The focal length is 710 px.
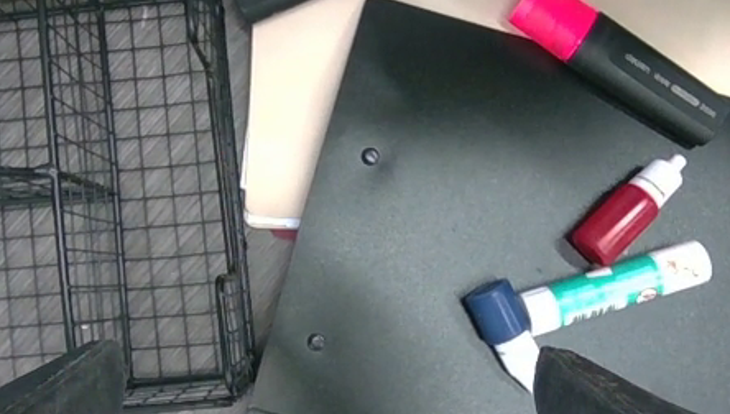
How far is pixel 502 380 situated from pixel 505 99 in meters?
0.127

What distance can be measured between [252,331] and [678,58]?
23.4 centimetres

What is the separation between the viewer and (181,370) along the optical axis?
32.7 cm

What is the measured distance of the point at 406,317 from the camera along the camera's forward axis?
12.49 inches

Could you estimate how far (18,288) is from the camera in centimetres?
33.1

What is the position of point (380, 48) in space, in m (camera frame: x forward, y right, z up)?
(0.333, 0.007, 0.072)

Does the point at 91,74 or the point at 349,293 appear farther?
the point at 91,74

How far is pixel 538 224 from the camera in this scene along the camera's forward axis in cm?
32.5

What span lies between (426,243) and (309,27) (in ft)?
0.376

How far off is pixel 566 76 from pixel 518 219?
6.9 centimetres

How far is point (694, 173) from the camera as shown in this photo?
0.331m

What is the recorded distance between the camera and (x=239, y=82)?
344mm

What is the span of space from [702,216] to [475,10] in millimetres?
140

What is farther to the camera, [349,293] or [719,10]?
[719,10]

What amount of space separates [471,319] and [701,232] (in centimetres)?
11.2

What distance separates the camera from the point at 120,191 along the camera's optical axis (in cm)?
33.6

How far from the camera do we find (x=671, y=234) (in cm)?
32.7

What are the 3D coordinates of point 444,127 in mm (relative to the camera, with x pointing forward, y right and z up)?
(329, 36, 36)

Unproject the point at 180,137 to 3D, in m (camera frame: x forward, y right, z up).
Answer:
(0.341, -0.089, 0.033)

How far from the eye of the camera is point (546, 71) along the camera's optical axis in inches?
13.16

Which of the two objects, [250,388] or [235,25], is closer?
[250,388]
